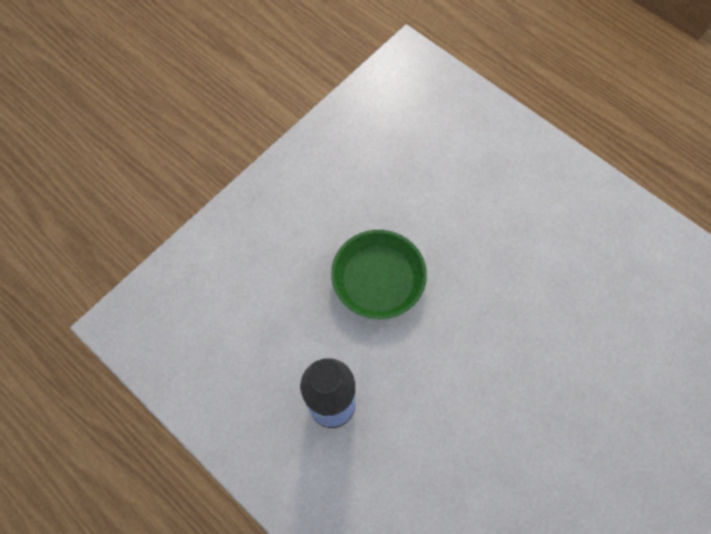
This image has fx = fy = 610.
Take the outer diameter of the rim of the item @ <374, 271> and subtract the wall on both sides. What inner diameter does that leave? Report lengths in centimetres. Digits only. 11.0
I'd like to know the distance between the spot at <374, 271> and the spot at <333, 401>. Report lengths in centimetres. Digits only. 23.0
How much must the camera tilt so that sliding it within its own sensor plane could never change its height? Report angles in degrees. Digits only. 21
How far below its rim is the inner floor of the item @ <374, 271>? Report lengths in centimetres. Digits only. 1.8
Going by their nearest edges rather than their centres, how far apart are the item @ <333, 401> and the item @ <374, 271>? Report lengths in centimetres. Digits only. 7.9
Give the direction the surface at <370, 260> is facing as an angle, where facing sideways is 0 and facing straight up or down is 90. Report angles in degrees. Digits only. 90
